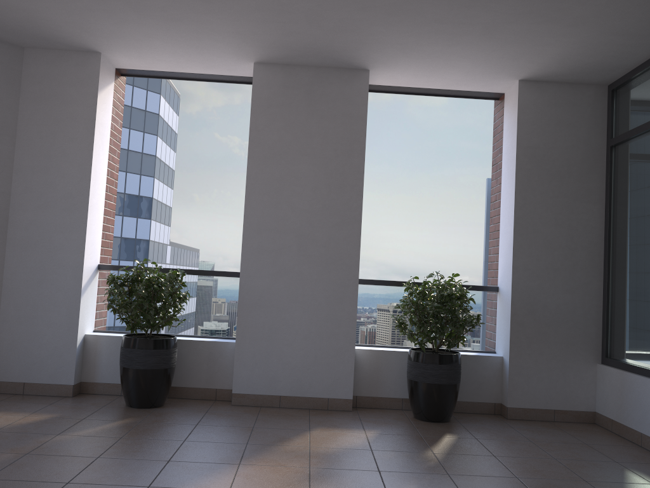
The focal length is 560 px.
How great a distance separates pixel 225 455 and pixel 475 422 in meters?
2.15

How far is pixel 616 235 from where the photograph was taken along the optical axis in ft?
15.4

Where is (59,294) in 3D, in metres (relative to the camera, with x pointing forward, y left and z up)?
(4.67, 2.20, -0.42)

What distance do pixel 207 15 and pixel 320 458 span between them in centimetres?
308

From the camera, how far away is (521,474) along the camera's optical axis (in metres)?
3.30

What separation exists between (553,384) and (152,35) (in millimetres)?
4328

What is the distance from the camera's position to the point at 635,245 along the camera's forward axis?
4.41 m

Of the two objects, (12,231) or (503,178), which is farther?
(503,178)

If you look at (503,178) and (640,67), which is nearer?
(640,67)

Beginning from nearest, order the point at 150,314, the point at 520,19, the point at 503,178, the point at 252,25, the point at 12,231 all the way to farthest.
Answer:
the point at 520,19 < the point at 252,25 < the point at 150,314 < the point at 12,231 < the point at 503,178

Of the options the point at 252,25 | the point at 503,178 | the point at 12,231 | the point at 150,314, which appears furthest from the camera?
the point at 503,178

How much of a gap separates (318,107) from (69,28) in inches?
80.2

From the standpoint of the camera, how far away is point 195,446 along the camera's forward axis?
11.5 ft

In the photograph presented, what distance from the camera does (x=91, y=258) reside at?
4856mm

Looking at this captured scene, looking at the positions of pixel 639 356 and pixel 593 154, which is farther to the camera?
pixel 593 154

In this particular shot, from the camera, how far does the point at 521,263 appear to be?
4792mm

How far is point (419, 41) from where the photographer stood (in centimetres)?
424

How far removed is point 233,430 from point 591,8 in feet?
12.0

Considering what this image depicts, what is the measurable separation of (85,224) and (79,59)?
55.7 inches

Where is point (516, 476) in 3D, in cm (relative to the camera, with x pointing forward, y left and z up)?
(327, -111, -135)

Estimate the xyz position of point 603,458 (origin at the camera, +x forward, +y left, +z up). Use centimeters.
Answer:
(373, -184, -142)

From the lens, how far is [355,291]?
4738 mm

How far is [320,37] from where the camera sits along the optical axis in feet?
14.0
